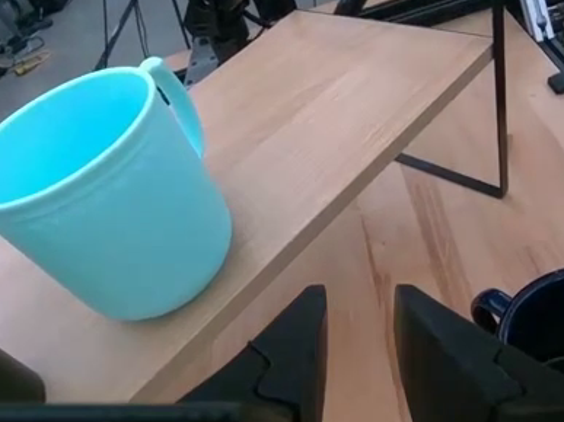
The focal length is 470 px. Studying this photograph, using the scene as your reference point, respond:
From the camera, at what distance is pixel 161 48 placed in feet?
10.66

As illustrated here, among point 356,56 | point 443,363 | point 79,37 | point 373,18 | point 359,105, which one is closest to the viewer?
point 443,363

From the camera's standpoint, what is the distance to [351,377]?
12.94 inches

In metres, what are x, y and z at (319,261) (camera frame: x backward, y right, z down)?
(-0.413, 0.034, 0.044)

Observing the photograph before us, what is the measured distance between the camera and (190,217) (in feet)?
0.67

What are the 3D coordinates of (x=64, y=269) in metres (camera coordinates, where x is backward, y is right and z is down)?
(-0.192, -0.085, 0.024)

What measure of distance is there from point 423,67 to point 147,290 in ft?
0.71

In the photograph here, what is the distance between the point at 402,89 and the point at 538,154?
7.75 inches

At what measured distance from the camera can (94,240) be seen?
18.0 centimetres

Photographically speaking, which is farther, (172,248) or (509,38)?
(509,38)

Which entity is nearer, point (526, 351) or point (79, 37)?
point (526, 351)

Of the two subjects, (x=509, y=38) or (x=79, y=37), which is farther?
(x=79, y=37)

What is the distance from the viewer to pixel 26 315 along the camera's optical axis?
0.27 m

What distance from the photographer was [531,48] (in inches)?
20.50

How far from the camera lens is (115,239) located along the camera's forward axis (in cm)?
18.4

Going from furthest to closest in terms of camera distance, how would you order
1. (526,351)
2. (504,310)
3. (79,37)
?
(79,37), (526,351), (504,310)

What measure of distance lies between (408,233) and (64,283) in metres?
0.28

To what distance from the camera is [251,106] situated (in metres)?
0.34

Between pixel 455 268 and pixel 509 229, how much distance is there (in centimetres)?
5.7

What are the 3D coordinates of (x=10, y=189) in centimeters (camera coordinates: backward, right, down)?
(-20.8, -11.4, -0.9)

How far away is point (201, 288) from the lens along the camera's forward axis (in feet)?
0.74

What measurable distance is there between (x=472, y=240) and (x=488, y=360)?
1.081ft

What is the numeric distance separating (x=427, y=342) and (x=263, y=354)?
2.9 cm
